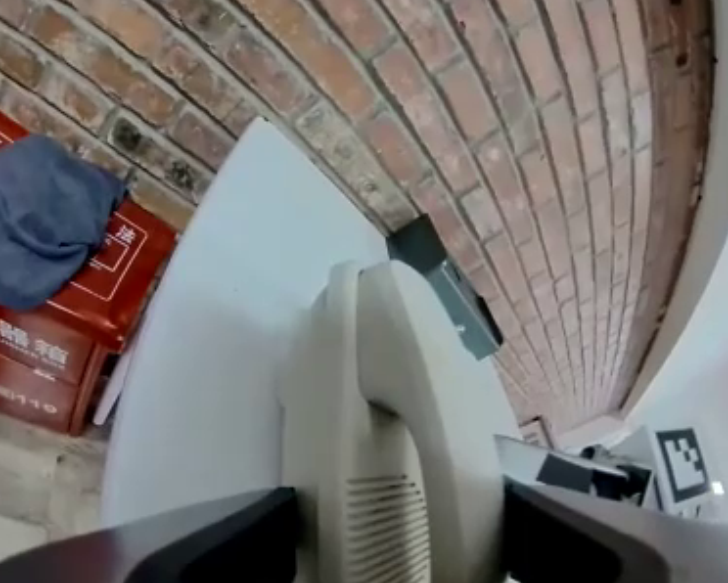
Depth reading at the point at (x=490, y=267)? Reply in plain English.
0.597 m.

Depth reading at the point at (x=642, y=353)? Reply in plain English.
1.151 m.

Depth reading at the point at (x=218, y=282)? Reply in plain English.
0.170 m.

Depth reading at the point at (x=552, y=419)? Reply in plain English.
1.749 m.

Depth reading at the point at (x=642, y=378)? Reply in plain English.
1.272 m.

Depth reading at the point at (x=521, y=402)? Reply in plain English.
1.299 m.

